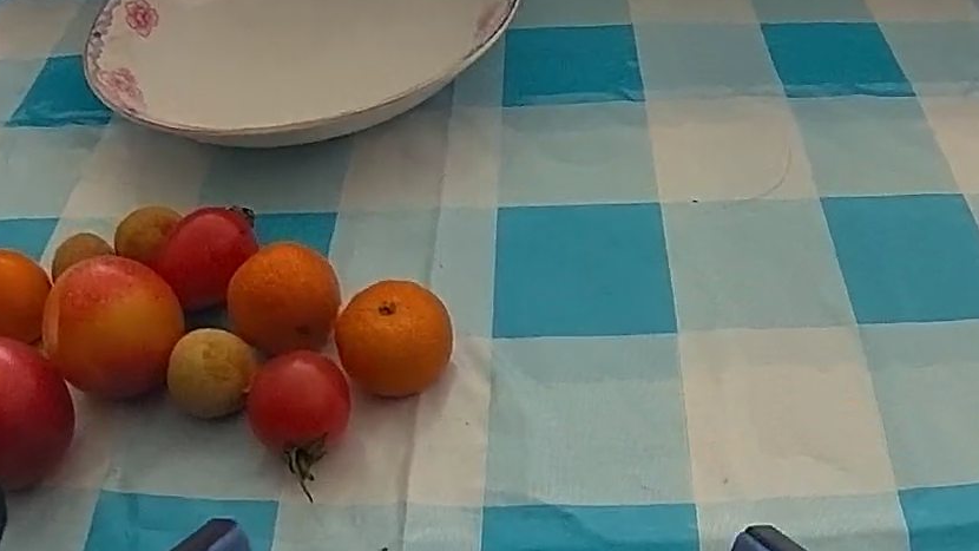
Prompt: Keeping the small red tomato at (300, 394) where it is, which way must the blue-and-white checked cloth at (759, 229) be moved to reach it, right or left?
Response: Left

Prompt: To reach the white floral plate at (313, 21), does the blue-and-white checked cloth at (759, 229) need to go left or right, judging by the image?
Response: Left

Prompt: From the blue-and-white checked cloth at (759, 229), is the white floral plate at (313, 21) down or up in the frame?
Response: Up

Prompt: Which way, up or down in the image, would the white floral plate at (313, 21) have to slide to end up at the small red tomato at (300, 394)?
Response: Down

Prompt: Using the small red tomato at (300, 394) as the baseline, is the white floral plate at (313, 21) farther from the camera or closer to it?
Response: Farther

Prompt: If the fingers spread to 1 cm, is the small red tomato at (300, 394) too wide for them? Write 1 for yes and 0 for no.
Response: 1

